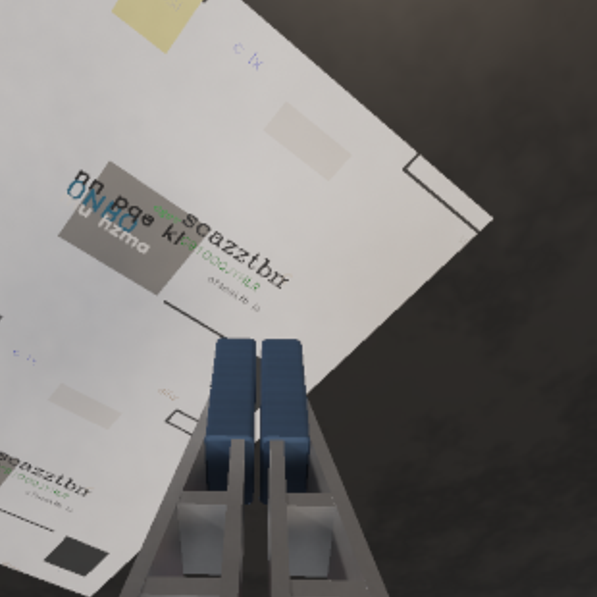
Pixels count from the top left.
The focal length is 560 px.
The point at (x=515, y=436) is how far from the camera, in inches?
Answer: about 11.2 inches
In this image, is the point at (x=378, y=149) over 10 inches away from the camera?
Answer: no
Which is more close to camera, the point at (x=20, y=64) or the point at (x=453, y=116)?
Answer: the point at (x=20, y=64)
